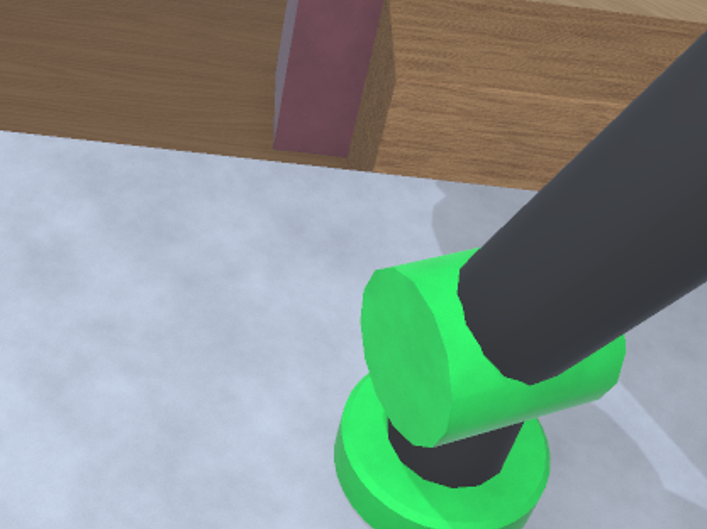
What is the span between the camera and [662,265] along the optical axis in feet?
1.426

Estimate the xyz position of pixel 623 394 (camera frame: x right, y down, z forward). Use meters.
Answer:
(0.176, 0.085, 0.759)

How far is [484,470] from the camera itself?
633 millimetres

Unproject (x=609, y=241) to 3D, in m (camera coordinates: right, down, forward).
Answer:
(0.097, -0.009, 0.441)

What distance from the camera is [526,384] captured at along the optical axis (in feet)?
1.843

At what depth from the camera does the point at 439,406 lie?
1.823 feet

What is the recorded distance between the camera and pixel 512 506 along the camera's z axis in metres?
0.640

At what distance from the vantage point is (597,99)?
1.816 meters

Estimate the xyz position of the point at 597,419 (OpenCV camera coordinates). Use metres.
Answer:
(0.155, 0.099, 0.740)

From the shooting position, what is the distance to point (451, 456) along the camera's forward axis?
2.038ft

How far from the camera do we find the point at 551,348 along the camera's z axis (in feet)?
1.695

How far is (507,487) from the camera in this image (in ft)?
2.126

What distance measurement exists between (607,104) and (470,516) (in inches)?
50.83
